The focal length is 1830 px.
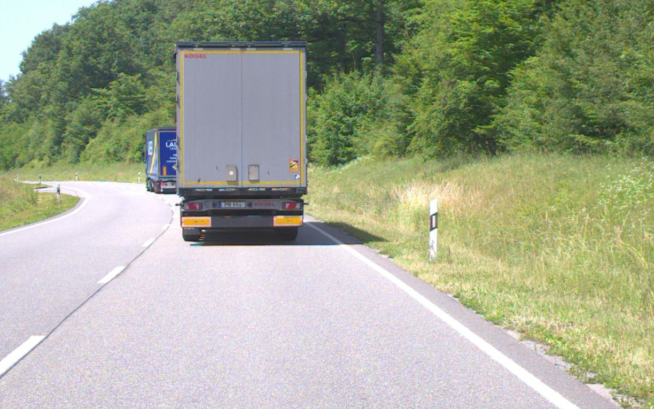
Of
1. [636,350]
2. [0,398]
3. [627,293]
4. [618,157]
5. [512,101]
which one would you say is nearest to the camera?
[0,398]

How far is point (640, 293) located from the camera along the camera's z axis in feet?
69.2

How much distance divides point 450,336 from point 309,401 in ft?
16.1

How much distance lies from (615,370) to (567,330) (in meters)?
3.40

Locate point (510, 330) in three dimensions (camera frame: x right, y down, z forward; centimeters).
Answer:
(174, 118, 1743)

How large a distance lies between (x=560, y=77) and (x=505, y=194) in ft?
32.2

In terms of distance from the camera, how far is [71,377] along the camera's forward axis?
13.2 meters

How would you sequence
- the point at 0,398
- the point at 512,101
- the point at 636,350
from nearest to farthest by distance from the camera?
1. the point at 0,398
2. the point at 636,350
3. the point at 512,101

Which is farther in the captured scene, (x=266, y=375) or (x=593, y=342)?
(x=593, y=342)

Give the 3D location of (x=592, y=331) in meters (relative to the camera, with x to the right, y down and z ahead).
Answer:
(2.38, 1.13, 16.52)

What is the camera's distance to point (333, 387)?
41.6ft

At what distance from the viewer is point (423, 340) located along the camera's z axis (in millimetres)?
16318

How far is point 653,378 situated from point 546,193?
96.7ft

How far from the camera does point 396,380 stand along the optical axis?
13155mm

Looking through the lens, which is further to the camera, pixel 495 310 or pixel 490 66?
pixel 490 66

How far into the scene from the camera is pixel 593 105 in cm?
4808

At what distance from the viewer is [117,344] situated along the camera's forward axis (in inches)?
617

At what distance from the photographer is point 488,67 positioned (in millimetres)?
64979

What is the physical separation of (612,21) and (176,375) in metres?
33.6

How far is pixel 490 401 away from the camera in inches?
474

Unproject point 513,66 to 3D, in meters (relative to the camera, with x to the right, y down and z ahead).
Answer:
(6.53, -4.81, 64.28)

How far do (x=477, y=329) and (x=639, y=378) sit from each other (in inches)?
169

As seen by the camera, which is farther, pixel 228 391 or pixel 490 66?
pixel 490 66
